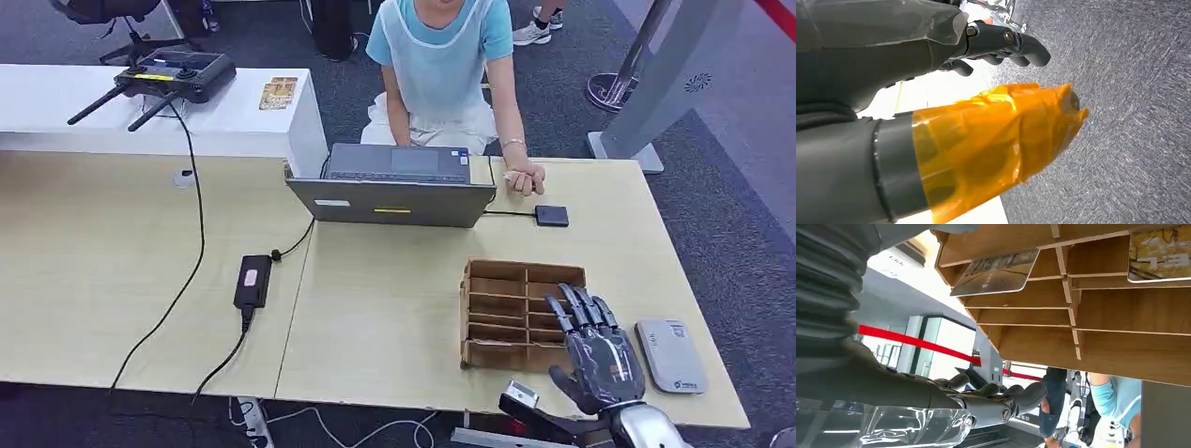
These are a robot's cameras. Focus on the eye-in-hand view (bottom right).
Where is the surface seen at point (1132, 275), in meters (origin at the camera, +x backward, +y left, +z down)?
(-0.084, -0.059, -0.026)

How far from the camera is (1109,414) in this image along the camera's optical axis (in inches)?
31.18

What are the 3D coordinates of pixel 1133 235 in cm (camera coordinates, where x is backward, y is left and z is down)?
(-9.6, -6.7, -4.9)

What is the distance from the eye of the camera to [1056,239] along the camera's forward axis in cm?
11.8

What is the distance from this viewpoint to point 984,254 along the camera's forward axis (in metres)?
0.145

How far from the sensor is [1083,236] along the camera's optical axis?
110 mm

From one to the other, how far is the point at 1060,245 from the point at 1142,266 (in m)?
0.048

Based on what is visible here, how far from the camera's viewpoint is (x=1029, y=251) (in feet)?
0.416

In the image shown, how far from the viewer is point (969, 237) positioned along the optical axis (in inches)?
6.35

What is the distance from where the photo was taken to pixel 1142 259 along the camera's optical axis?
87 mm

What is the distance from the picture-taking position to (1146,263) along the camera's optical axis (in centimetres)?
8.6

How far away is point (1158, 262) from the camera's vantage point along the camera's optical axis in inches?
3.30

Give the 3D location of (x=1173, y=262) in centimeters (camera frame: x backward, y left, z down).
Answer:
(-8.2, -7.3, -3.1)

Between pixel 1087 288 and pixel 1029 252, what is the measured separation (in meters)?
0.052
